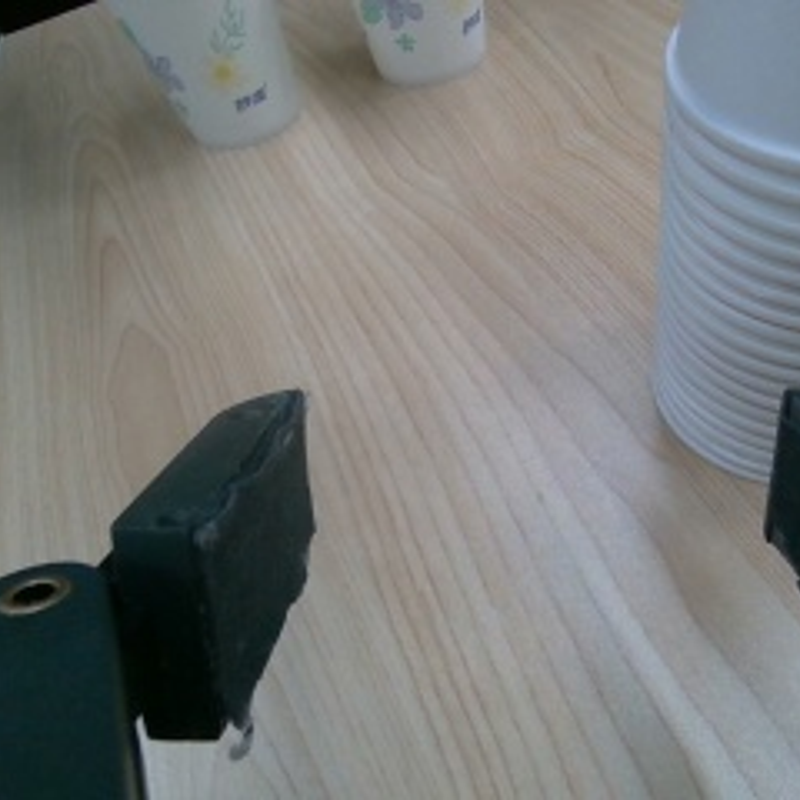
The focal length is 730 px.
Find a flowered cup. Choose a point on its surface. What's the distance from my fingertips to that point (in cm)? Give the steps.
Where the fingertips would meet: at (539, 442), depth ≈ 11.2 cm
Flowered cup: at (428, 38), depth ≈ 31.3 cm
Ahead = object depth − fingertip depth = 31.3 − 11.2 = 20.1 cm
Right of the fingertips ≈ -3.2 cm
Down from the fingertips ≈ -16.3 cm
Distance = √(ahead² + right² + down²) = √(20.1² + (-3.2)² + (-16.3)²) = 26.1 cm
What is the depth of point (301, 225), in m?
0.284
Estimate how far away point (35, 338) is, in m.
0.270
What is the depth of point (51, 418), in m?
0.243
